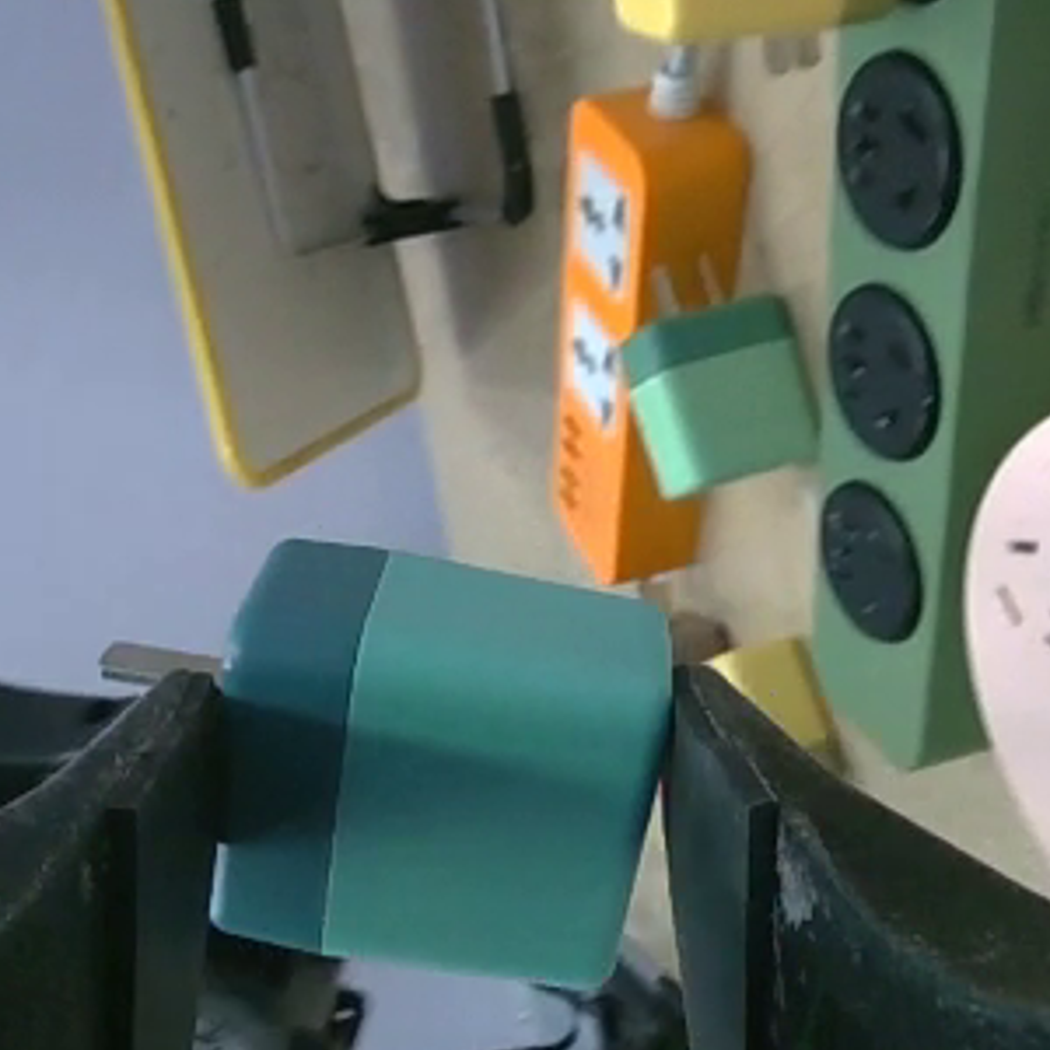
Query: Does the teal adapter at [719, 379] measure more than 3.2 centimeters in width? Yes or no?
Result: Yes.
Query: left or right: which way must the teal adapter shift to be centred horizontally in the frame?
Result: Left.
